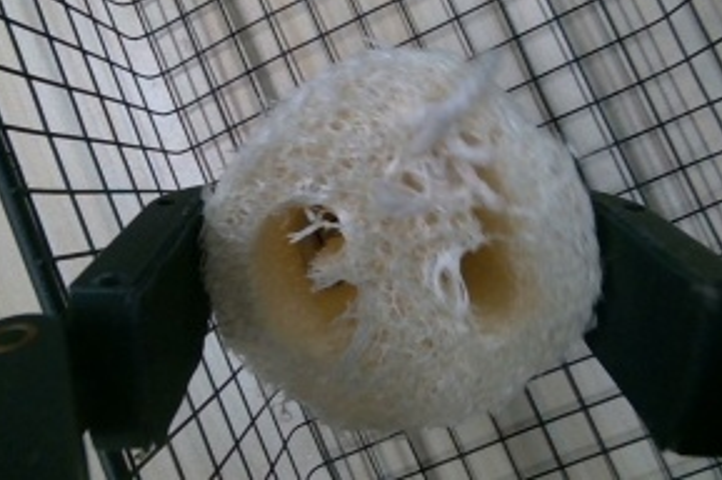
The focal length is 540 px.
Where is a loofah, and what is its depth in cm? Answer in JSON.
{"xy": [400, 248], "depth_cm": 7.0}
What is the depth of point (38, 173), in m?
0.181
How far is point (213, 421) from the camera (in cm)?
17.1
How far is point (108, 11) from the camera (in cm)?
17.7
